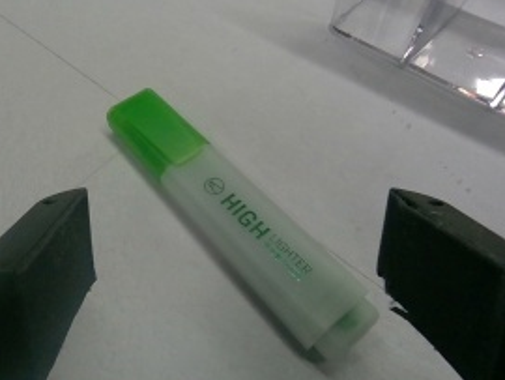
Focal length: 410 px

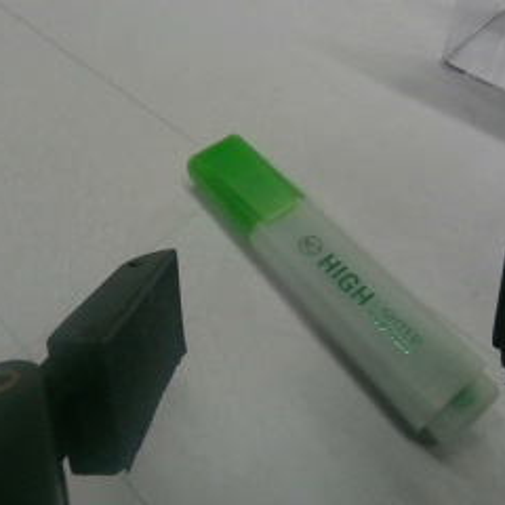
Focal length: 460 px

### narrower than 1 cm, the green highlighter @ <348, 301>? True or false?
false

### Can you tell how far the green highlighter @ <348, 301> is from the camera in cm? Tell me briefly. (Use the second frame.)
12.9 cm or so.

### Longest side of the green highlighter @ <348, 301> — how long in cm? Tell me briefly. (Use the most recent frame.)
Looks like 12.0 cm.

